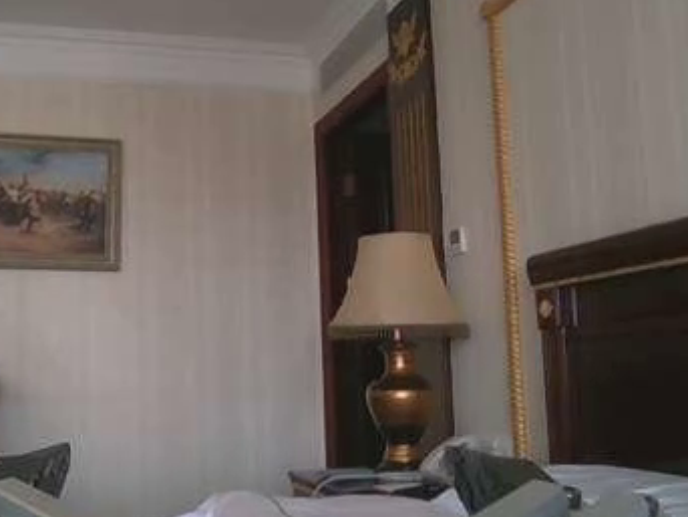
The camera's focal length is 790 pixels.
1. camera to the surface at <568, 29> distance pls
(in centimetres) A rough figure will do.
About 219 centimetres
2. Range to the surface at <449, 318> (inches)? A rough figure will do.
About 96 inches
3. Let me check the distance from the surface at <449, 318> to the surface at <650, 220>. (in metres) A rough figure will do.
About 0.71 metres
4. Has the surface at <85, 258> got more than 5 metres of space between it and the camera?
Nope
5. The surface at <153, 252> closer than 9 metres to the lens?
Yep
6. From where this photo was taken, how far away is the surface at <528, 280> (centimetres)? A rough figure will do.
About 234 centimetres
